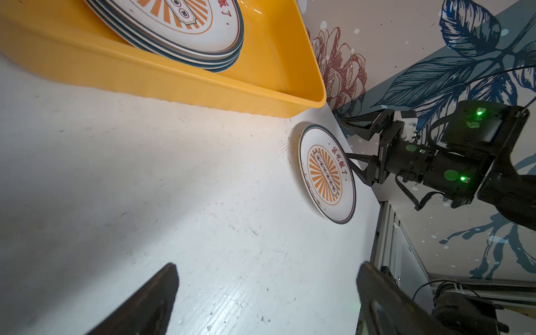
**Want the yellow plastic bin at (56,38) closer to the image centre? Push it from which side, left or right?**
left

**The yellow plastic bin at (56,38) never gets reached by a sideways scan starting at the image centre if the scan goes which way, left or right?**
right

